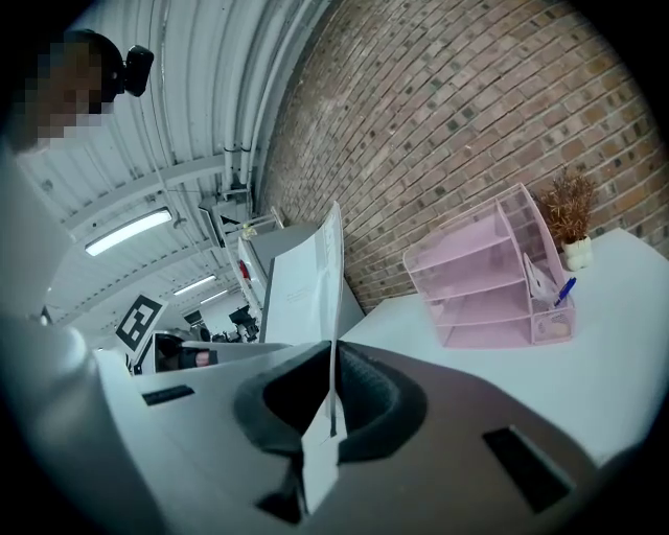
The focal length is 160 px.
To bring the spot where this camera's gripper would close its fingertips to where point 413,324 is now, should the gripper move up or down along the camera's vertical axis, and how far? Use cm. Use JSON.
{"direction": "down", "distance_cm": 17.2}

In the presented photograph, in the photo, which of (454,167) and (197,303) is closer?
(454,167)

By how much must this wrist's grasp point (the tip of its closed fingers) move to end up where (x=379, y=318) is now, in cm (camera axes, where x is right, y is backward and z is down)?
(23.9, -65.6, 21.4)

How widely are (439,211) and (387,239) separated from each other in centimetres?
30.5

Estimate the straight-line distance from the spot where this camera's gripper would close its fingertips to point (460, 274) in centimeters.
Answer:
30.8

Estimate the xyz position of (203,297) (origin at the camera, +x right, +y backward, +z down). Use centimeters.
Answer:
(-388.9, -384.4, 93.5)

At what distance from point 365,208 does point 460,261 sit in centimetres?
65.6

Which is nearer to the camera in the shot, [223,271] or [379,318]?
[379,318]

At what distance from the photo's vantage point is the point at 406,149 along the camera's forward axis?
54.0 cm

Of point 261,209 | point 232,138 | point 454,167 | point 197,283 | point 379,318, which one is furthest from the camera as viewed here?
point 197,283

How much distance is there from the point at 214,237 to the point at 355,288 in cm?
256.2

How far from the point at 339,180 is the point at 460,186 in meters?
0.65

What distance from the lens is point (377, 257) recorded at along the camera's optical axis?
905 millimetres

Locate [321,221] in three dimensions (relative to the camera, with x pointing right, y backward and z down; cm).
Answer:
(-9.7, -116.1, -33.9)

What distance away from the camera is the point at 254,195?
6.924ft

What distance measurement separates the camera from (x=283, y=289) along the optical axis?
177 millimetres

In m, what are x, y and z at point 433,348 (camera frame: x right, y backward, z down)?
(0.280, -0.373, 0.234)

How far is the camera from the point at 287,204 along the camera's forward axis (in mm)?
1441

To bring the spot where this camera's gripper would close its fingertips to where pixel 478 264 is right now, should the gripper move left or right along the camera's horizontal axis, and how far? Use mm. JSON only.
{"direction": "right", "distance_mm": 276}

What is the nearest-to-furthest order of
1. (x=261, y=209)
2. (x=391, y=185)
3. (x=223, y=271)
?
1. (x=391, y=185)
2. (x=261, y=209)
3. (x=223, y=271)

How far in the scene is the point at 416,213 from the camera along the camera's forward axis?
2.085ft

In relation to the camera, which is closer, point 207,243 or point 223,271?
point 207,243

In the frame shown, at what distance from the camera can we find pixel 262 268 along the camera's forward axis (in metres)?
0.85

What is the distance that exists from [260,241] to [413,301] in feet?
2.98

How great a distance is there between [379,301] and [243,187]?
195.7 centimetres

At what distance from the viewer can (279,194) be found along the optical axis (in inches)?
58.80

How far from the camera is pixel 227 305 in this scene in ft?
15.06
